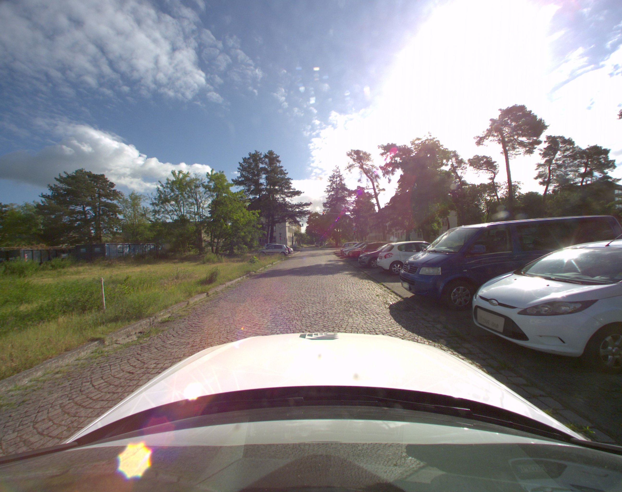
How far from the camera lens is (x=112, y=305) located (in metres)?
5.28

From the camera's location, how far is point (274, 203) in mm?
47167

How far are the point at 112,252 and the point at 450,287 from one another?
26327mm

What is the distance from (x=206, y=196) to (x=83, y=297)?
22.0 metres

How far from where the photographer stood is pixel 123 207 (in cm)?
4922

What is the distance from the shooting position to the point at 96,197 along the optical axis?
177 ft

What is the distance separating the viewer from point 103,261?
60.0 feet

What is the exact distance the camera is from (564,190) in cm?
4835

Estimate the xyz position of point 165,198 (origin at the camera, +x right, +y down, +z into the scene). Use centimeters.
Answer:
(-1554, -471, 2419)

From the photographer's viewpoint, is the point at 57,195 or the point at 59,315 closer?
the point at 59,315

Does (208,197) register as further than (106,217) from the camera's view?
No

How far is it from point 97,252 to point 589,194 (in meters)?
69.2

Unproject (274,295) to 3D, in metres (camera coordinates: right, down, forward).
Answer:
(-1.21, 1.48, 6.83)

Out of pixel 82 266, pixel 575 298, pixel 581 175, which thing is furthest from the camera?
pixel 581 175

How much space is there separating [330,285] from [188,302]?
14.4ft

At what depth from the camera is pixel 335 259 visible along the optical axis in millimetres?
20773

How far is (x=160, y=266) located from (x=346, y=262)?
46.5ft

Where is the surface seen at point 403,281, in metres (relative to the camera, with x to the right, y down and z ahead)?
(2.33, 0.95, 6.12)

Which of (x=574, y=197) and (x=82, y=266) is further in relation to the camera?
(x=574, y=197)

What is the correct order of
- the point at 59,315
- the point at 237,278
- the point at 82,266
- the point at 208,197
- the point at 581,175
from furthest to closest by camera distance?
1. the point at 581,175
2. the point at 208,197
3. the point at 82,266
4. the point at 237,278
5. the point at 59,315

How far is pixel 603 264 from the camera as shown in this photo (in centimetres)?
407

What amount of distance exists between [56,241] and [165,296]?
60147 millimetres

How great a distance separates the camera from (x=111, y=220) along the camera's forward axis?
175ft
